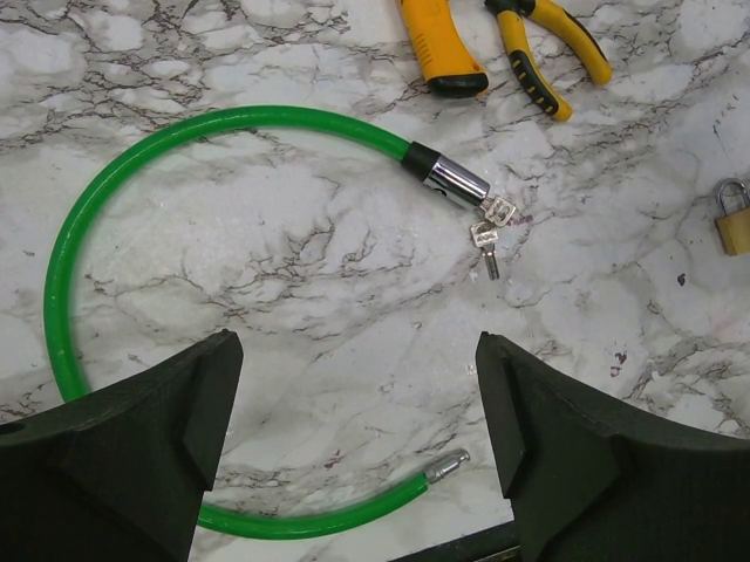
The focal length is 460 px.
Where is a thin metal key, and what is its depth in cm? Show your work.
Position in the image: (485, 234)
Edge pixels: (482, 223), (496, 278)
Size in pixels = sqrt((496 - 482)**2 + (278 - 223)**2) = 57 px
Real size ~ 3.9 cm
Distance from the camera = focal length * real size / size in pixels = 460 * 3.9 / 57 = 31.5 cm
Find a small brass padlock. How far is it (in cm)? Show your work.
Position in the image: (733, 225)
Edge pixels: (733, 178), (733, 254)
Size in pixels = 254 - 178 = 76 px
Real size ~ 6.2 cm
Distance from the camera = focal length * real size / size in pixels = 460 * 6.2 / 76 = 37.5 cm
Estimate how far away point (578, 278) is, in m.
0.330
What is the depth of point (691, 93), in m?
0.351
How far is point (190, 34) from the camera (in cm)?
27.7
